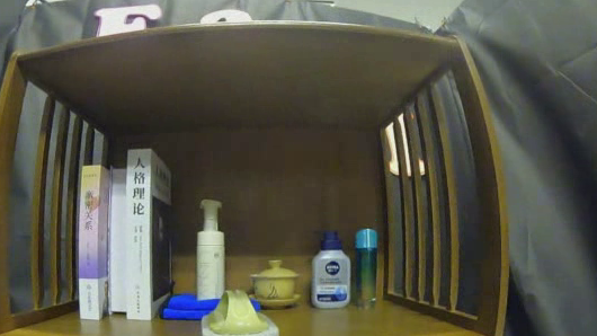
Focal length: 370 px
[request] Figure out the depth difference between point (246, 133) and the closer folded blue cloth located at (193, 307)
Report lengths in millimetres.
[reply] 275
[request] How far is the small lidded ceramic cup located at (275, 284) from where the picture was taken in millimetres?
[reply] 531
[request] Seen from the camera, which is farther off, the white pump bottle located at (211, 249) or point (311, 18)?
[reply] point (311, 18)
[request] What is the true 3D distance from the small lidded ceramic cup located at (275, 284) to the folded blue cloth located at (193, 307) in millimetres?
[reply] 143
